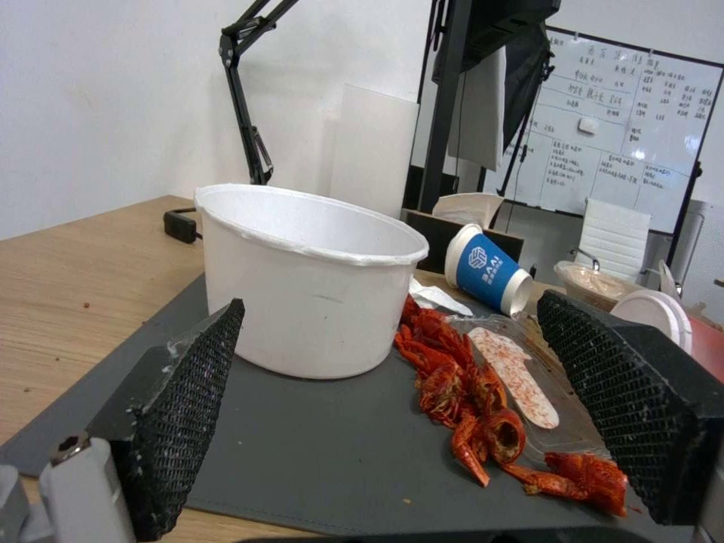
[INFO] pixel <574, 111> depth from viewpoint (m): 2.4
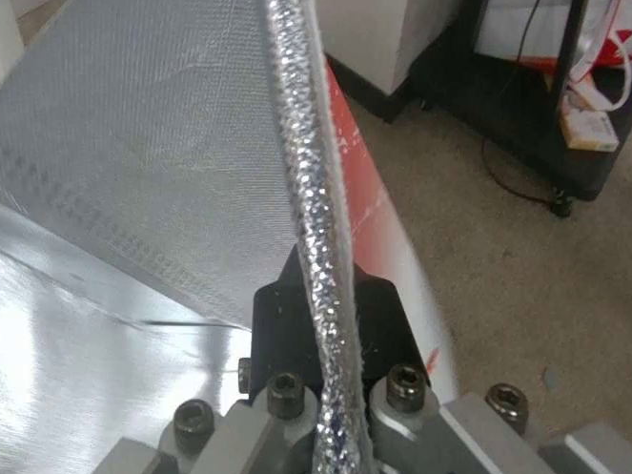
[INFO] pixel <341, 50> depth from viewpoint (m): 1.1
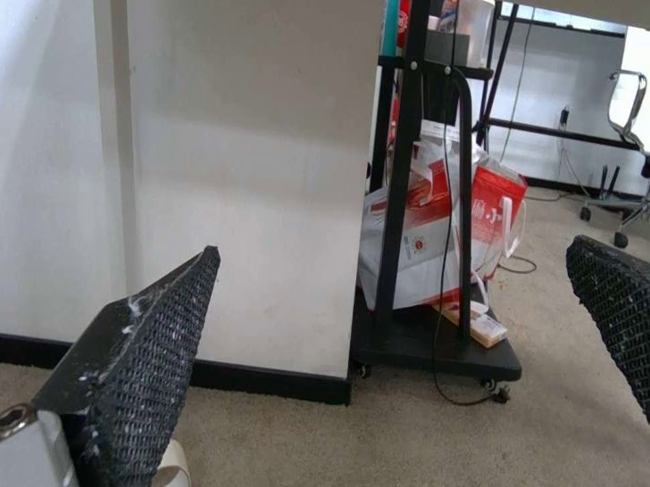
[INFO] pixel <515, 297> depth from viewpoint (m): 1.5
